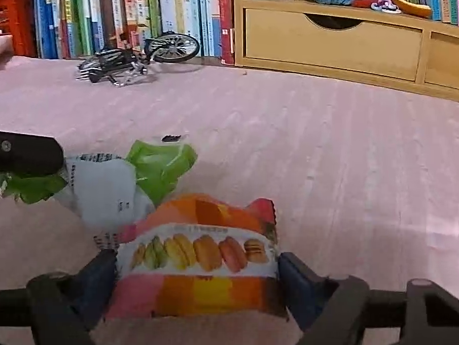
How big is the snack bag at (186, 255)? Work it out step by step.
Actual size ~ 5.5 cm
Endpoints: (117, 256), (276, 254)
Apparent size = sqrt((276 - 117)**2 + (256 - 254)**2) = 159 px
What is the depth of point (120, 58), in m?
0.48
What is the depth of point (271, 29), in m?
0.47
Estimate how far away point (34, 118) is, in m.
0.38
